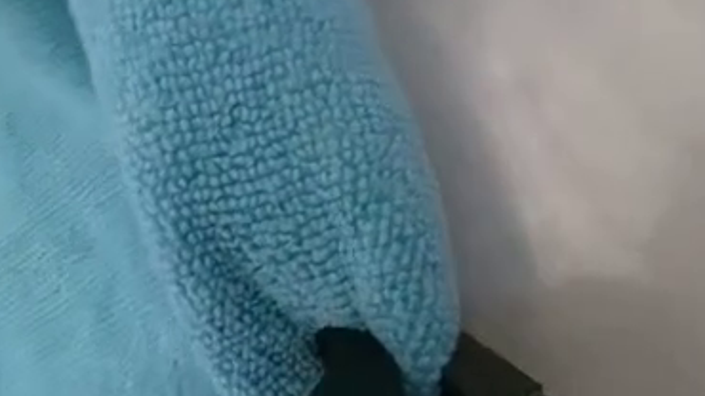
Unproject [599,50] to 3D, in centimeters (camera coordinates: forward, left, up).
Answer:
(8.6, -3.4, 2.0)

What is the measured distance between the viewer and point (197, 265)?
0.100 m

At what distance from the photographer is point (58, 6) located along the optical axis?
0.141 meters

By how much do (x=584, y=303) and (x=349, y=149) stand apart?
4.1 cm

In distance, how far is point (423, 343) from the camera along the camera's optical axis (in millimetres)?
87

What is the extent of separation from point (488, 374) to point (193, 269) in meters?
0.050

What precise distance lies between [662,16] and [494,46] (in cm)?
2.2

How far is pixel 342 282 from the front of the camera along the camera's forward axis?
0.312 ft

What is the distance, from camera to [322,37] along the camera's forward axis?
97mm

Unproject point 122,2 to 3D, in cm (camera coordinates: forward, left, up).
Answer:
(10.0, 3.6, 3.1)

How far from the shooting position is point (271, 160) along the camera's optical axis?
0.097 meters

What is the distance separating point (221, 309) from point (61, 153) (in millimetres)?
66

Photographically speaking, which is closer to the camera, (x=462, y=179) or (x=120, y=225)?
(x=462, y=179)

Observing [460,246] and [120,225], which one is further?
[120,225]

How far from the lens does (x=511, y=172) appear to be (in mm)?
91

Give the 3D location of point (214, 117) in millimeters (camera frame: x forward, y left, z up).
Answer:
(98, 22, 13)

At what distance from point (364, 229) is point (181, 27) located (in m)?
0.043

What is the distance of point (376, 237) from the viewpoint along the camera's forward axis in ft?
0.301

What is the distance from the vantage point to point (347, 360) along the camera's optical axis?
8.1 cm

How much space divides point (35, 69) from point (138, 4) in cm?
5.8

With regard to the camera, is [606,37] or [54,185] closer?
[606,37]
